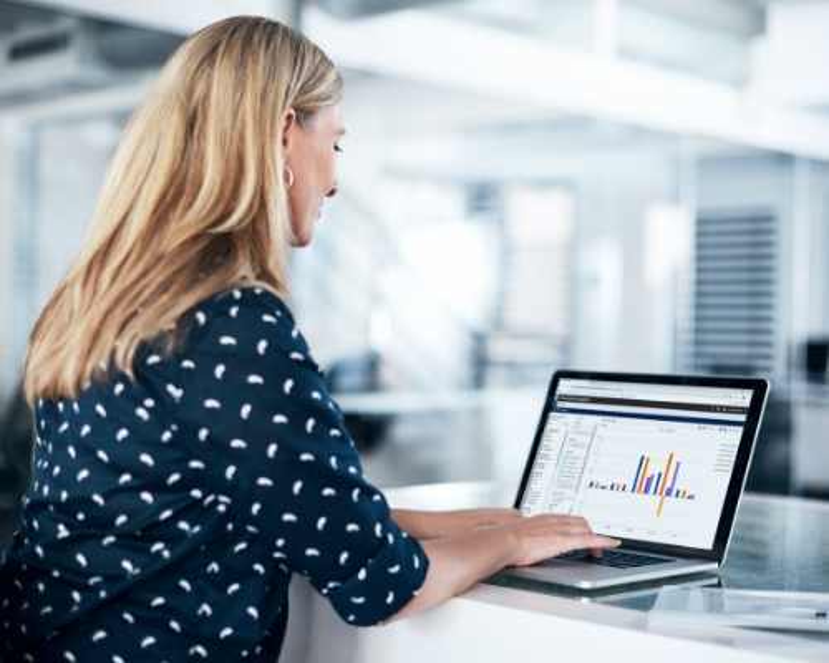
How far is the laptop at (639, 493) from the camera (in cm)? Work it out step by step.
Endpoints: (520, 480), (747, 480)
Physical size: about 27.4 cm
Apparent size = 747 - 520 = 227 px
Focal length: about 1890 px
Distance = focal length * physical size / apparent size = 1890 * 27.4 / 227 = 228.1 cm
